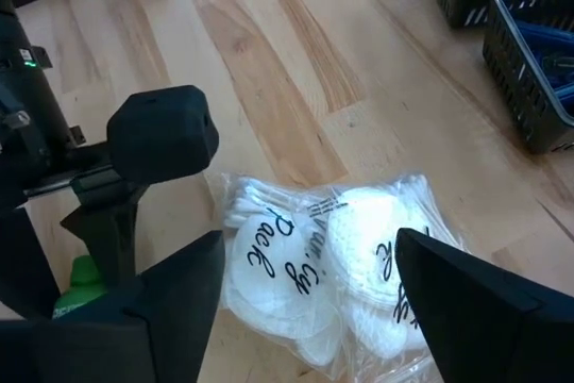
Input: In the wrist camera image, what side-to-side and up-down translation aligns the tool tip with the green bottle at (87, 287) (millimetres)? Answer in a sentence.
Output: I'd say 118 millimetres left and 60 millimetres down.
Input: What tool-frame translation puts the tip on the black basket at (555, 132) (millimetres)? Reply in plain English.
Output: 128 millimetres right, 21 millimetres up and 80 millimetres forward in the gripper frame.
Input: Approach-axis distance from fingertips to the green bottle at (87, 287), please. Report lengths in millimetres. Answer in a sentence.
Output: That'd be 60 millimetres.
